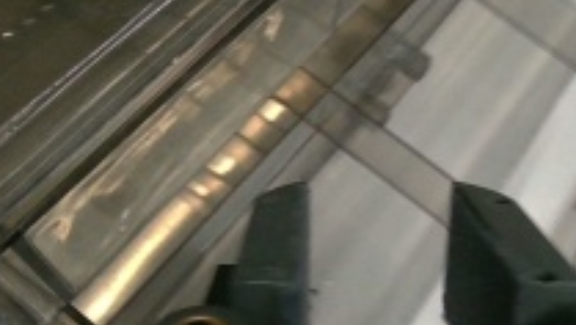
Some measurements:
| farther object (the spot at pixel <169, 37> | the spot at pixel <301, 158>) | The spot at pixel <301, 158> |
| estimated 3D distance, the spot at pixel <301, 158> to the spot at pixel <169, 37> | 11.3 centimeters |
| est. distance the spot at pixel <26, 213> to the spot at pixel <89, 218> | 1.3 centimeters |
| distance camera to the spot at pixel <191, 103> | 8.7 centimeters |
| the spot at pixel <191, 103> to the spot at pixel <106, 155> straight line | 1.6 centimeters |
